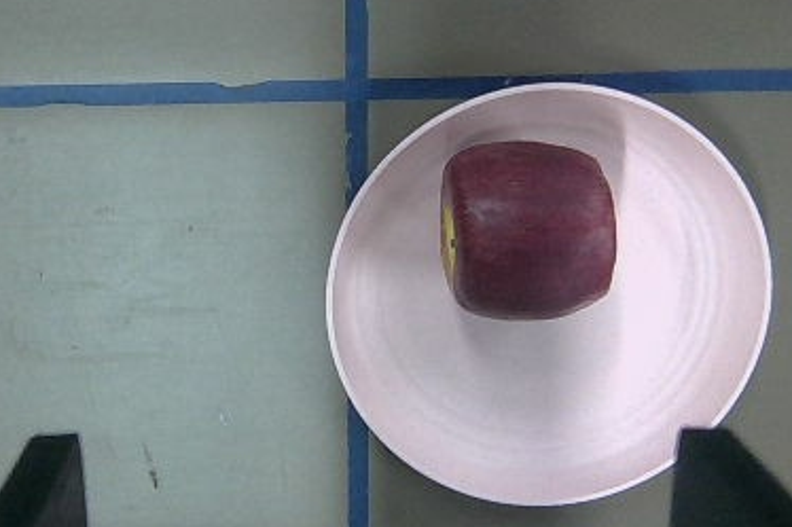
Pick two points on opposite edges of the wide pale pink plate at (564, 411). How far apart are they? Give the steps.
Real size ≈ 19.9 cm
Opposite edges: (383, 442), (712, 144)
Size in the image = √((712 - 383)² + (442 - 144)²) = 444 px
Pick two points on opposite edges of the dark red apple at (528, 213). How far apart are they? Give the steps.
Real size ≈ 7.1 cm
Opposite edges: (528, 142), (528, 318)
Size in the image = 318 - 142 = 176 px
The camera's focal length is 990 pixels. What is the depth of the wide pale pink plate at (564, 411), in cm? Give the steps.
Distance from the camera = focal length × real size / size in the image = 990 × 19.9 / 444 = 44.4 cm
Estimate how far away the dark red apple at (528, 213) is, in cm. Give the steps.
Distance from the camera = focal length × real size / size in the image = 990 × 7.1 / 176 = 39.9 cm
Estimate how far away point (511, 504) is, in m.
0.498
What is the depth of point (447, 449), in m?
0.477
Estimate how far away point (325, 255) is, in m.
0.470
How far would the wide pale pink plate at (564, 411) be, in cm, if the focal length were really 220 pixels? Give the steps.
Distance from the camera = focal length × real size / size in the image = 220 × 19.9 / 444 = 9.9 cm
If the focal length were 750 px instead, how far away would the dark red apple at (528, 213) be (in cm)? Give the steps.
Distance from the camera = focal length × real size / size in the image = 750 × 7.1 / 176 = 30.3 cm
